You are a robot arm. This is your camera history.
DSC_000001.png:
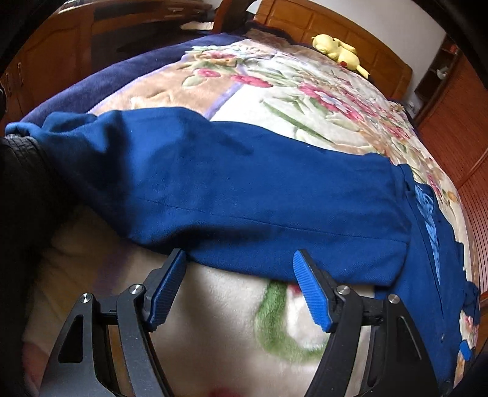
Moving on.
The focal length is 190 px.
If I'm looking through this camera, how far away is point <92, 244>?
8.9 cm.
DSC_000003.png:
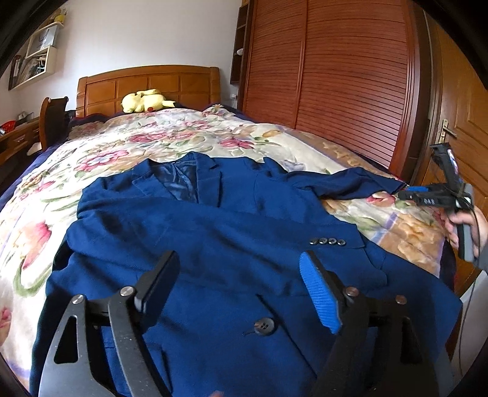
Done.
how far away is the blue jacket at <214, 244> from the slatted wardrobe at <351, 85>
89.3 cm.
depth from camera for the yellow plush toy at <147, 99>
114.2 cm.
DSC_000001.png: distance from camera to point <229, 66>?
31.1 cm.
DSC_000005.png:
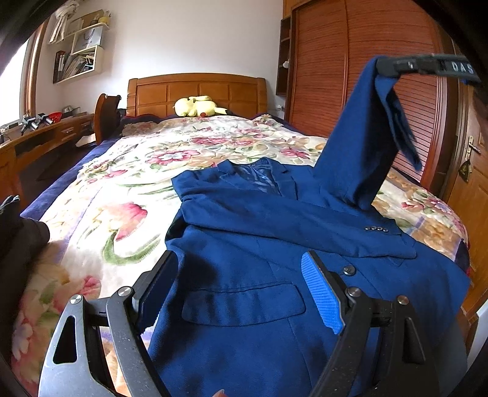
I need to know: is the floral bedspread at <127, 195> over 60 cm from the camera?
Nope.
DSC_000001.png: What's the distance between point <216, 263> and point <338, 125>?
31.5 cm.
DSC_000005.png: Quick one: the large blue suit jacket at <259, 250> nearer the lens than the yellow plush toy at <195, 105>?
Yep.
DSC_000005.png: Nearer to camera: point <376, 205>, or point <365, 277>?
Point <365, 277>.
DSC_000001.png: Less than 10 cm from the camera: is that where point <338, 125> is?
Nope.
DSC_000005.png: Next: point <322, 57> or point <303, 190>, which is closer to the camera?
Point <303, 190>.
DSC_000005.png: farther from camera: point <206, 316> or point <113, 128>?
Point <113, 128>.
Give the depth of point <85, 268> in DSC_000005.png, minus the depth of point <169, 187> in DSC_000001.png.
7.3 cm.
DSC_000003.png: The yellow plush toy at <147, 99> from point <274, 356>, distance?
156.4 cm.
